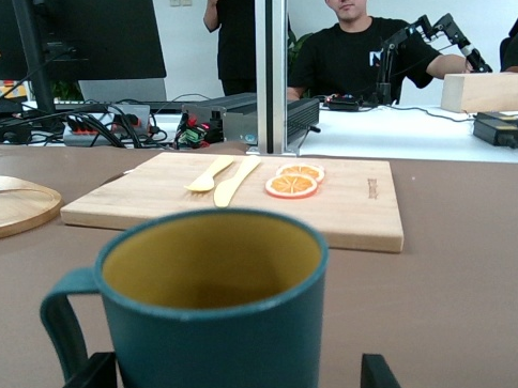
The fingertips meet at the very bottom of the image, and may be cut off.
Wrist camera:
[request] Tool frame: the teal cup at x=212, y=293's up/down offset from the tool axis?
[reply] You need 30 mm up.
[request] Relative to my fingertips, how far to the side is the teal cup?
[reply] Something like 12 mm to the left.
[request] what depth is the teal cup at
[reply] Looks like 175 mm.
